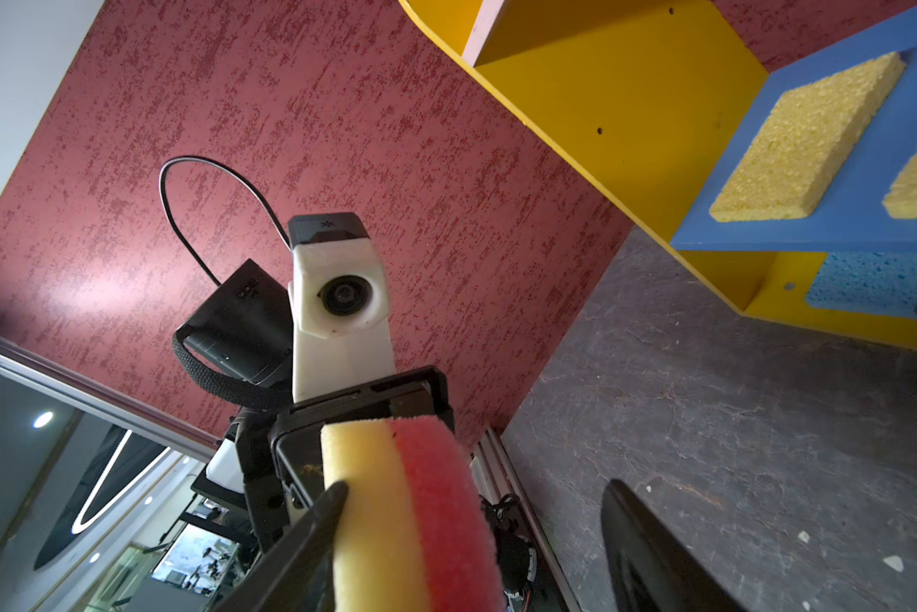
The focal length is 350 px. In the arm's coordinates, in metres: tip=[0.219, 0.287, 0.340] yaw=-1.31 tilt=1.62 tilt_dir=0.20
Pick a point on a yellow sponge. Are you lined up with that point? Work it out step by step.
Yellow sponge: pixel (821, 115)
Where the gripper would land if it went straight down: (468, 501)
Error right in the picture ~ 0.246 m
Error up in the picture ~ 0.228 m
Picture right, in the arm's axes = (cos(yaw), sin(yaw)) = (cos(-1.31), sin(-1.31)) = (0.258, -0.966)
Picture up, in the arm's axes = (-sin(yaw), cos(yaw)) = (0.966, 0.258)
Move = error right * picture right + error up * picture up = 0.246 * (0.258, -0.966) + 0.228 * (0.966, 0.258) = (0.284, -0.179) m
New position = tip + move = (0.219, 0.287) + (0.284, -0.179) = (0.503, 0.108) m
Distance to move = sqrt(0.284**2 + (-0.179)**2) = 0.336 m
Lined up (within 0.02 m)? 0.336 >= 0.02, so no
